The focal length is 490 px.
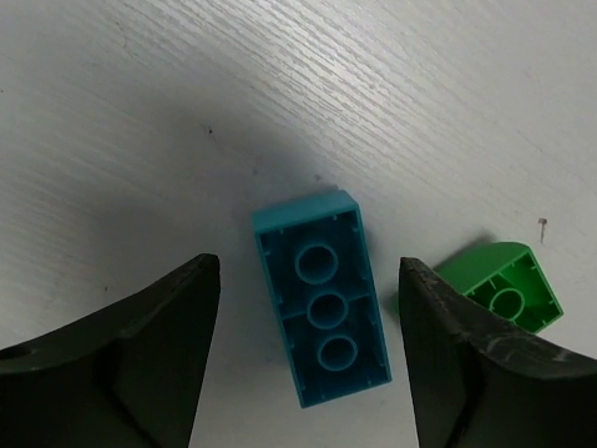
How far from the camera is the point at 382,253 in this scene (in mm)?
172

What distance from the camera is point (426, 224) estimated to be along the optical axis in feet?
0.562

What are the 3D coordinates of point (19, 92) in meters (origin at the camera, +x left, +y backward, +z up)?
(0.080, -0.142, 0.037)

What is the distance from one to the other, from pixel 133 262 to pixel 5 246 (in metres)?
0.038

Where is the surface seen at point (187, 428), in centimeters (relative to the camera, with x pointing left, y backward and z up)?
(2.7, -12.3, -5.1)

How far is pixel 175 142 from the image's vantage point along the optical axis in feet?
0.498

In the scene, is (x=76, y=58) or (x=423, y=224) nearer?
(x=76, y=58)

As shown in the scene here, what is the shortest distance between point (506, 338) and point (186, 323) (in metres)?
0.073

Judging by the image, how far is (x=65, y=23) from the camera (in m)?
0.138

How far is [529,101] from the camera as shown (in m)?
0.163

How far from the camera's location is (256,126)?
15.4cm

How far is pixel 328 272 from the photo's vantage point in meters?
0.148

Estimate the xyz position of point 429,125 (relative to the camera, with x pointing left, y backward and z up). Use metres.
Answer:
(-0.044, -0.161, 0.033)

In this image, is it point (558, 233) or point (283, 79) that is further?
point (558, 233)

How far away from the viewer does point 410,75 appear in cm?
15.5

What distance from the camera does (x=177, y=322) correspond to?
0.113 meters

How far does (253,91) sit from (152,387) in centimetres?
9.1

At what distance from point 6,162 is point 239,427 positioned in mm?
120

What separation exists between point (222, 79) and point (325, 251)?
6.1 centimetres

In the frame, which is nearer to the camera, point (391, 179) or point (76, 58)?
point (76, 58)

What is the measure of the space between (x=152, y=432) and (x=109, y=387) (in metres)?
0.025
